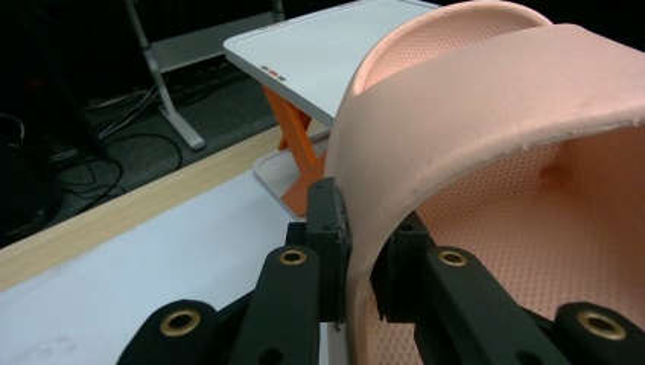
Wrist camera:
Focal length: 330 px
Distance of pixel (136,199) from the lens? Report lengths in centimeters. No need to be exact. 45
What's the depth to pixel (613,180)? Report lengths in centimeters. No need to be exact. 15
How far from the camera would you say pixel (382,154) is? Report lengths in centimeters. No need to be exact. 8
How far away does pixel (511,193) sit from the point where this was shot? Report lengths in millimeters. 176
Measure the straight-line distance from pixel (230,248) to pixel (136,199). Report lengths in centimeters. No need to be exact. 18
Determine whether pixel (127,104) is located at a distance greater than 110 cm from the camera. yes
